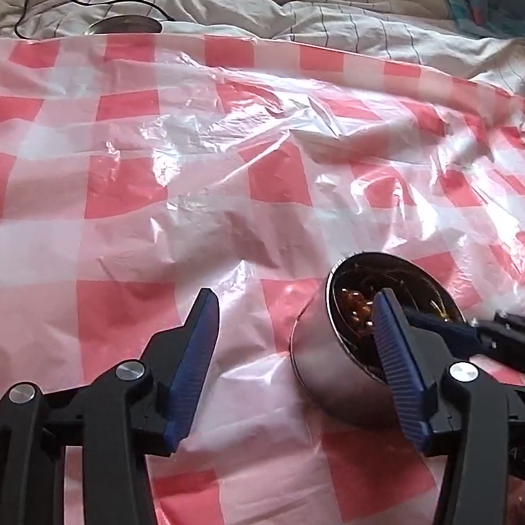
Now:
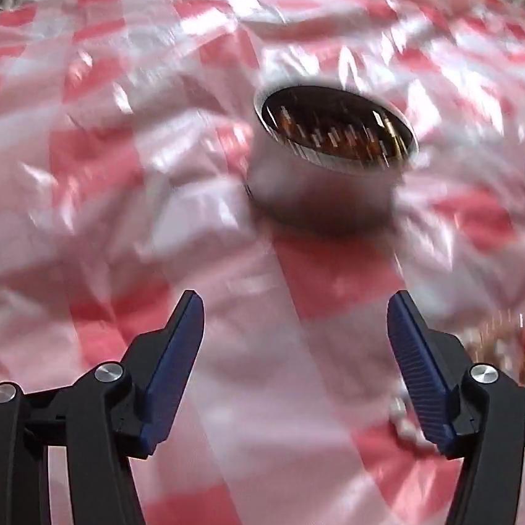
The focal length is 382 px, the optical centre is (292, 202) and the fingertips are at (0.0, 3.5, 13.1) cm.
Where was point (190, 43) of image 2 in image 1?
[233, 151]
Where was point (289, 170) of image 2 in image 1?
[342, 368]
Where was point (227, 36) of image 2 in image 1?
[276, 150]
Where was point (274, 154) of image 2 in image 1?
[329, 343]
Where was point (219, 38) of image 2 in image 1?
[266, 151]
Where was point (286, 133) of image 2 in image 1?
[348, 326]
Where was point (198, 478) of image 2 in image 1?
out of view
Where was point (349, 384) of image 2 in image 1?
out of view
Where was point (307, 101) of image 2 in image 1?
[366, 267]
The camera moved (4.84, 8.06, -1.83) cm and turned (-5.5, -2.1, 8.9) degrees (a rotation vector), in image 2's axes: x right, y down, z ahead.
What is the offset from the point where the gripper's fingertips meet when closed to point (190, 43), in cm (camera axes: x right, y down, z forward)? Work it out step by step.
In image 1: (233, 151)
Lens distortion: too large to triangulate
Depth by eye ≈ 28.5 cm
Right of the camera ≈ -8.4 cm
Down from the camera ≈ -13.0 cm
From the fingertips = (right, down, depth) − fingertips = (-8.4, -13.0, 28.5) − (0.0, 3.5, 13.1) = (-8.4, -16.5, 15.4) cm
Would the fingertips close on that exact spot? no
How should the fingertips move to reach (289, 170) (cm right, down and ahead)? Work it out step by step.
In image 1: (342, 368)
Lens distortion: too large to triangulate
Depth by eye ≈ 19.2 cm
Right of the camera = (x − centre x) × depth / focal length = (289 − 292) × 19.2 / 382 = -0.2 cm
Down from the camera = (y − centre y) × depth / focal length = (170 − 202) × 19.2 / 382 = -1.6 cm
From the fingertips = (right, down, depth) − fingertips = (-0.2, -1.6, 19.2) − (0.0, 3.5, 13.1) = (-0.2, -5.1, 6.1) cm
Would the fingertips close on that exact spot? no
